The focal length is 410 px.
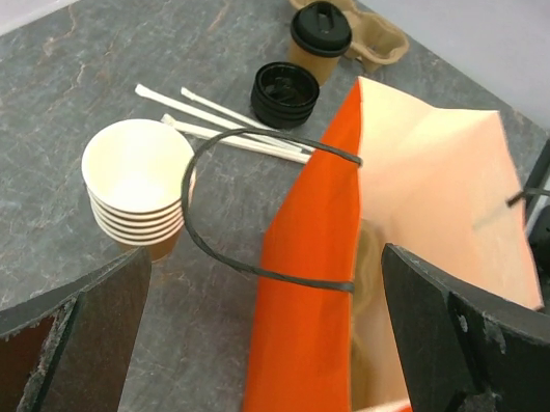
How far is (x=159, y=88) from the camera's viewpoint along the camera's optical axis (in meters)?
0.566

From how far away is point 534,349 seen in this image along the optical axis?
0.065 metres

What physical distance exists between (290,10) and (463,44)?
1.045ft

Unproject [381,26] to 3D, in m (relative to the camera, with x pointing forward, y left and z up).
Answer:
(0.683, -0.179, 0.302)

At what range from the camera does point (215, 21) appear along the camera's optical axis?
25.83 inches

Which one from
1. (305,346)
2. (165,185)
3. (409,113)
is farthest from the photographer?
(165,185)

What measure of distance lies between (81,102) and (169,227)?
0.277 m

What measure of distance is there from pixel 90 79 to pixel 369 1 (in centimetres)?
54.3

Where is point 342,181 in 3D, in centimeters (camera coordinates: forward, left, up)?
(25.4, -4.2, 1.6)

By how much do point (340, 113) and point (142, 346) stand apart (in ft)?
0.986

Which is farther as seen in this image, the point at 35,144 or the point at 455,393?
the point at 35,144

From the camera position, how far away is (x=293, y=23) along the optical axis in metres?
0.550

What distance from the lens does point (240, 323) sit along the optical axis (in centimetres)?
44.2

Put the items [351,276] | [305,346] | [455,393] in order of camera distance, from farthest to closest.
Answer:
[305,346], [351,276], [455,393]

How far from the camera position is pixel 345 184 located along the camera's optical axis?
25.1 centimetres

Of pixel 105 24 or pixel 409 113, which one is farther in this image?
pixel 105 24

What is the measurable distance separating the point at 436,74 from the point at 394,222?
0.429 metres

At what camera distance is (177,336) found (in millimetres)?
421

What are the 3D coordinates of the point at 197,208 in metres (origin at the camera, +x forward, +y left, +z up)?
(0.495, 0.094, -0.002)

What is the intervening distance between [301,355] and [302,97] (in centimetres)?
40.0

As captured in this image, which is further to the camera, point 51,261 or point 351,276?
point 51,261

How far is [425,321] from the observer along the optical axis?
110mm

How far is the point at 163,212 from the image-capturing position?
325 mm
